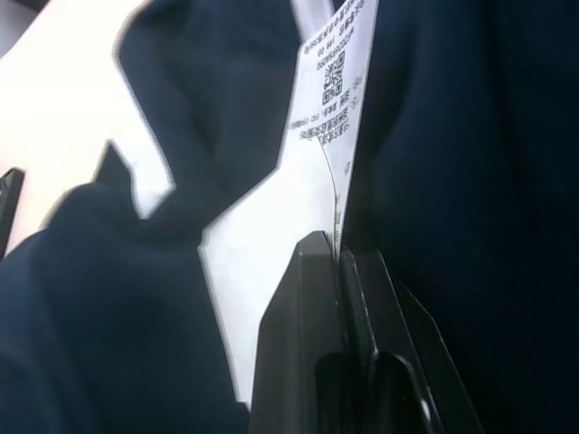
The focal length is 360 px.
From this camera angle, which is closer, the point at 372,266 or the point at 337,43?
the point at 372,266

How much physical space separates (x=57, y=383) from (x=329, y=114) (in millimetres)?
128

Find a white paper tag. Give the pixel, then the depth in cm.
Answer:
(331, 117), 10.0 cm

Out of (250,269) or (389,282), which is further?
(250,269)

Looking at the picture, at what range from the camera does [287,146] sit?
0.398ft

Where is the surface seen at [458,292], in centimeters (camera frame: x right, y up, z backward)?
(3.5, -1.5, -7.4)

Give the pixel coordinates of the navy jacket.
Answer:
(471,163)

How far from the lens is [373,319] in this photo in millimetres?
61

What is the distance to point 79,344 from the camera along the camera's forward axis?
12.5 centimetres

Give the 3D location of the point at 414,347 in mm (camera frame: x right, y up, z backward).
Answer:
(21, -21, -58)

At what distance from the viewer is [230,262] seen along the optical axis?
130 mm

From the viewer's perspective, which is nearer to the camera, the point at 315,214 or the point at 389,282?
the point at 389,282

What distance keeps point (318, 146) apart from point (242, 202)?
0.137 feet

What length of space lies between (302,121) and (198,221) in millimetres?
61

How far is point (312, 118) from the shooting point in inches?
4.32

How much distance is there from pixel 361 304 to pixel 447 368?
1.7cm

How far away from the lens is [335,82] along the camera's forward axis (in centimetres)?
9.9

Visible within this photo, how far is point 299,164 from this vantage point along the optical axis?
4.47 inches

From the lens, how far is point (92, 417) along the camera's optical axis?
0.375 feet
